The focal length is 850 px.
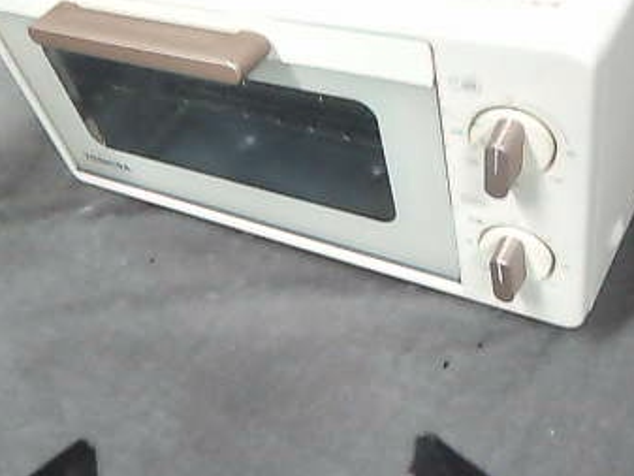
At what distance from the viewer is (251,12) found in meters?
0.387

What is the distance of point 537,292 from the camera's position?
1.436 feet

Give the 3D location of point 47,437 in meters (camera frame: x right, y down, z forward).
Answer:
(-0.162, 0.120, 0.497)

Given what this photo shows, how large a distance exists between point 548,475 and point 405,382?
8.9 centimetres

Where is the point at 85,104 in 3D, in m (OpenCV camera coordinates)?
(-0.150, -0.087, 0.544)

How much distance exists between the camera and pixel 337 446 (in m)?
0.459

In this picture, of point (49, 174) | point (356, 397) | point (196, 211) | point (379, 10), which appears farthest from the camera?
point (49, 174)

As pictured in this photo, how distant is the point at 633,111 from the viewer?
39.9cm

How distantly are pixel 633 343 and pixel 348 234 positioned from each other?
0.162 metres

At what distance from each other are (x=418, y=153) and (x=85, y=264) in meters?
0.281

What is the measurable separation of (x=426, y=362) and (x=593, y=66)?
210mm

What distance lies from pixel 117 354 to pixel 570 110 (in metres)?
0.316

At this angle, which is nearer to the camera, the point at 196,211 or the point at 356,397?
the point at 356,397

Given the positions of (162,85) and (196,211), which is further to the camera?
(196,211)

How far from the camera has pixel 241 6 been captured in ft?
1.275

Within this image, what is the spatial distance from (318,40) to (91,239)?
11.29 inches

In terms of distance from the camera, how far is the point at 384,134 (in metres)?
0.408

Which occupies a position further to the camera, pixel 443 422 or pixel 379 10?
pixel 443 422

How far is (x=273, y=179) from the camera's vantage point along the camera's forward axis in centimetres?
49.8

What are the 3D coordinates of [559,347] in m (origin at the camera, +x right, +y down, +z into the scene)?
(0.131, 0.060, 0.473)

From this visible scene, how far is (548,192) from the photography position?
0.380 metres

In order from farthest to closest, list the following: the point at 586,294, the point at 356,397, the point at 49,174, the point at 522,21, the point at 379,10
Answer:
the point at 49,174
the point at 356,397
the point at 586,294
the point at 379,10
the point at 522,21

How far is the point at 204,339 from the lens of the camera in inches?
20.54
